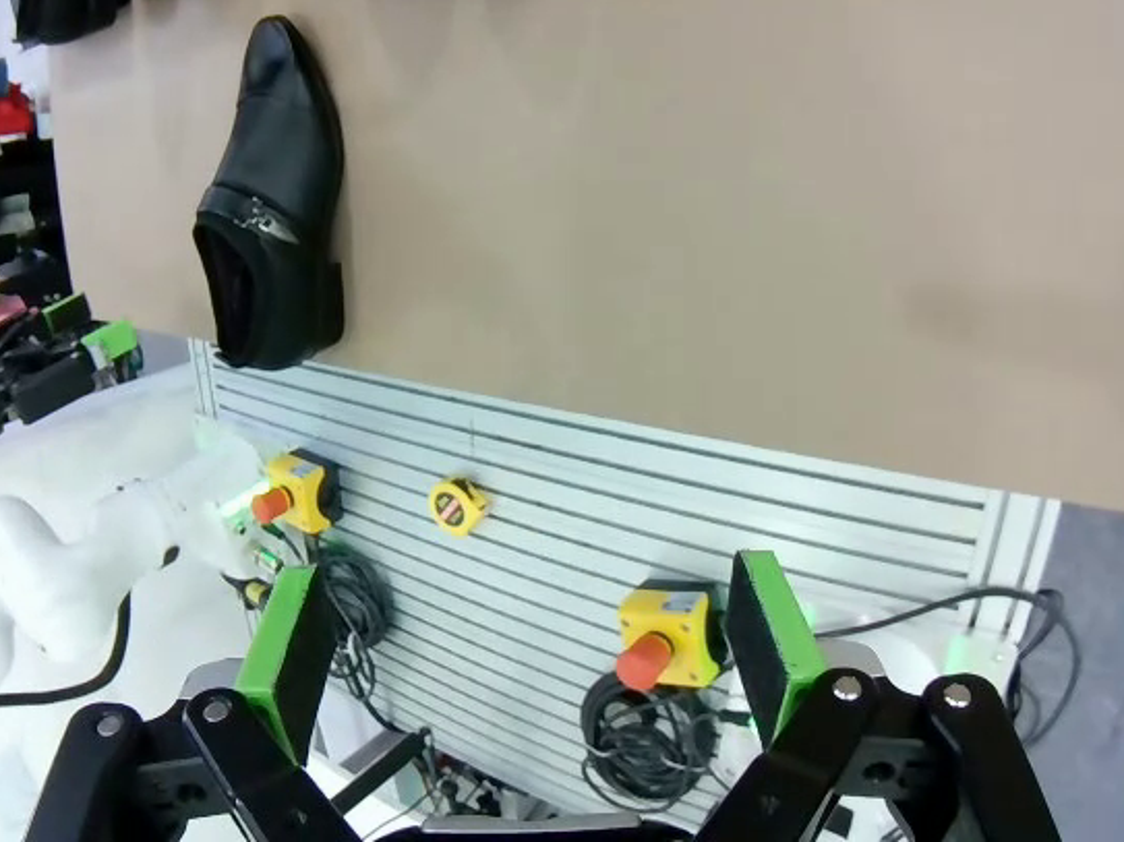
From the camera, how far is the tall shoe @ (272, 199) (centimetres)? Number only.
51.5
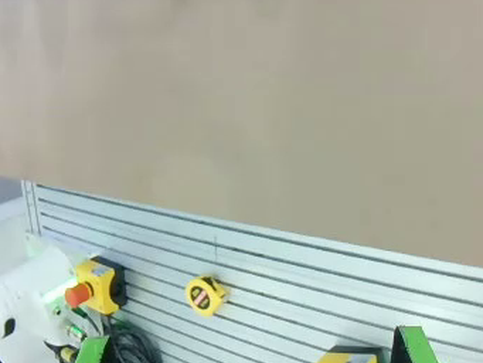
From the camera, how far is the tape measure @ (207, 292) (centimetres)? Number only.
75.1
